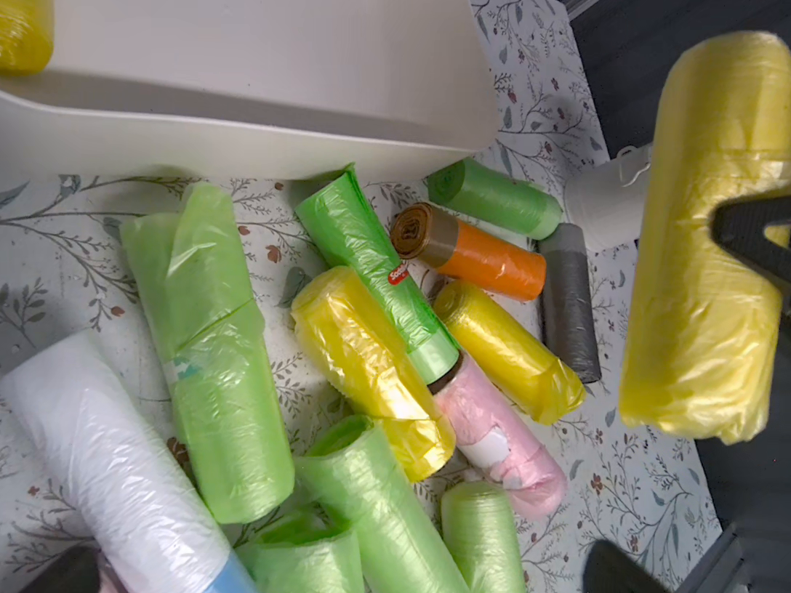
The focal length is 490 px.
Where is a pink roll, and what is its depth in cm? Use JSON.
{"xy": [499, 444], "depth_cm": 34.3}
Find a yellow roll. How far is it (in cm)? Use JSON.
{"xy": [703, 317], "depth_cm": 18.8}
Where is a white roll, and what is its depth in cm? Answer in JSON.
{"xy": [131, 493], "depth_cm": 20.3}
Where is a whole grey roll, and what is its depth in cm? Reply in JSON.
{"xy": [567, 307], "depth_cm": 46.0}
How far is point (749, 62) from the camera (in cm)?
19.2
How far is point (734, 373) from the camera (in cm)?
18.5
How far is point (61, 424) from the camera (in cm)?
19.5
